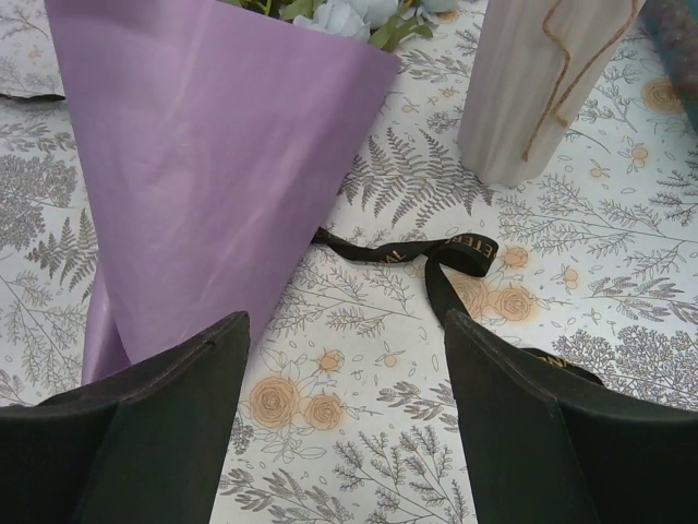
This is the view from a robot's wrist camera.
Which one is farther, camera-wise: point 116,266 or point 68,264?
(A) point 68,264 (B) point 116,266
(A)
Range to point 346,248?
(A) 36.5 cm (B) 18.9 cm
(A)
What's the depth of point 345,15 in this frame?
(A) 142.3 cm (B) 90.0 cm (C) 36.0 cm (D) 57.0 cm
(C)
2.5 cm — is point 581,463 closer than that to the camera?
(A) Yes (B) No
(B)
